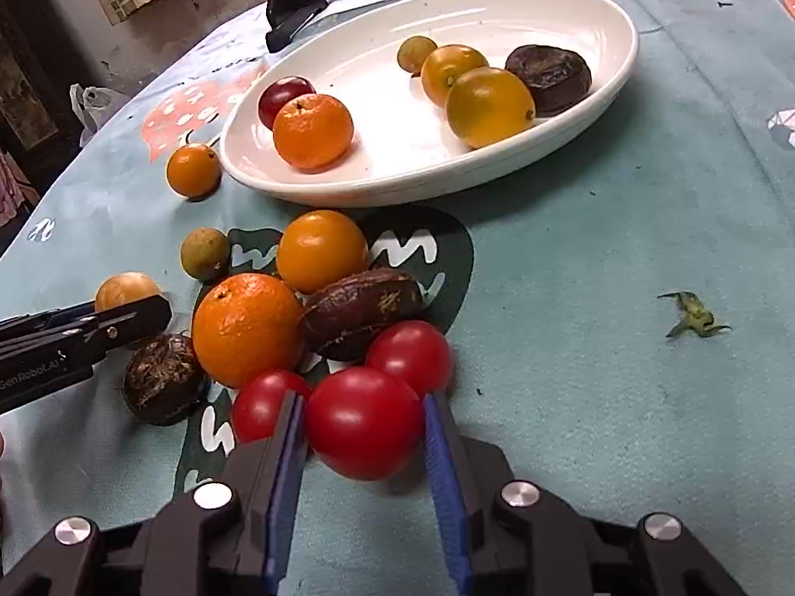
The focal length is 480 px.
Query: If someone dragged the white plate at pixel [406, 154] to the red tomato at pixel [363, 416], would that drag bring the object closer to the camera or farther from it?
Result: closer
Query: To get to the red tomato at pixel [363, 416], which way along the depth axis does the orange at pixel [320, 245] move, closer to the camera or farther from it?
Result: closer
Query: Given the location of the dark wrinkled fruit at pixel [345, 315], what camera-frame translation (left/right, up/down, forward/back) would bring the white plate at pixel [406, 154] to it? In mm, please. Roughly is fine. Count right and up and forward as positive.
Result: [-27, -76, -88]
Query: Hey, quick question: would the dark wrinkled fruit at pixel [345, 315] be too wide for the gripper if the fingers open to 9 mm? Reply YES or NO.
Result: YES.
Query: Toward the white plate at pixel [406, 154] in the image: is the red tomato at pixel [363, 416] moved up or down?
Result: up
Query: Considering the gripper fingers open to 43 mm, is the red tomato at pixel [363, 416] too wide to fit between them? Reply YES or NO.
Result: NO.
Query: Toward the orange at pixel [320, 245], does the white plate at pixel [406, 154] need to move up or down in the image?
Result: down
